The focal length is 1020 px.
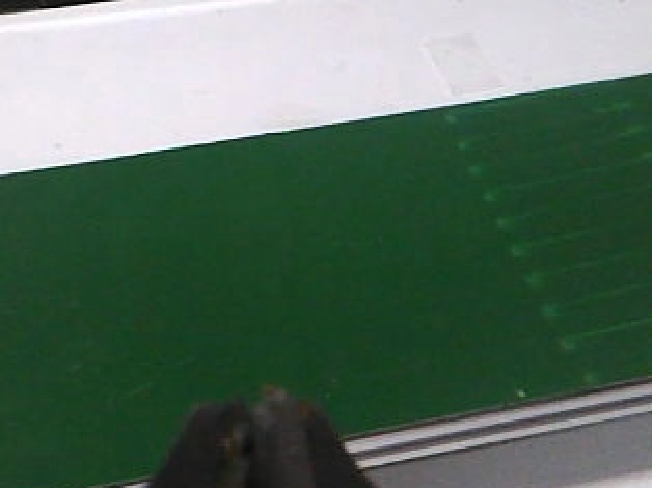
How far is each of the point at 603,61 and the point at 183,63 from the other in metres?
0.23

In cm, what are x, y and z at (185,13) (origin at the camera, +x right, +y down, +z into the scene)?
(-8.2, -13.5, 59.3)

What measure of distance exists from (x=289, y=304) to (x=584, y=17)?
0.32 meters

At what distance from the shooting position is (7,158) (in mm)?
511

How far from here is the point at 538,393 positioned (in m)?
0.36

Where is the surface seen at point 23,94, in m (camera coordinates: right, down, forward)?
(-0.164, -0.081, 0.543)

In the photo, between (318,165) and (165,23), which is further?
(165,23)

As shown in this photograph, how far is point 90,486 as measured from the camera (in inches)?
12.85

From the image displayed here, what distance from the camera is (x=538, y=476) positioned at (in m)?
0.41

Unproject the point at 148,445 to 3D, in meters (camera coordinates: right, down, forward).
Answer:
(-0.059, 0.067, 0.337)

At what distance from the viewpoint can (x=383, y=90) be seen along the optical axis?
1.832ft

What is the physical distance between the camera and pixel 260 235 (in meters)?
0.40

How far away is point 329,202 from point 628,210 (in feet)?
0.39

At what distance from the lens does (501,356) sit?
1.204 feet

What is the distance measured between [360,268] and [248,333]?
52 mm

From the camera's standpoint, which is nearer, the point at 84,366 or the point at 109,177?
the point at 84,366

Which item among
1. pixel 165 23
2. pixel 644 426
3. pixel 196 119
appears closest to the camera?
pixel 644 426

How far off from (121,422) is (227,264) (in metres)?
0.08

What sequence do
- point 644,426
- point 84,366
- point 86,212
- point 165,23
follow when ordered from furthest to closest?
point 165,23, point 644,426, point 86,212, point 84,366

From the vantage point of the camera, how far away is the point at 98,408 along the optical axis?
1.133 ft

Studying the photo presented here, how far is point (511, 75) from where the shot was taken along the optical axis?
57.0 cm

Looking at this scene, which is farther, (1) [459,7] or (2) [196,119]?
(1) [459,7]

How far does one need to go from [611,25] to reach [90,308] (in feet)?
1.21
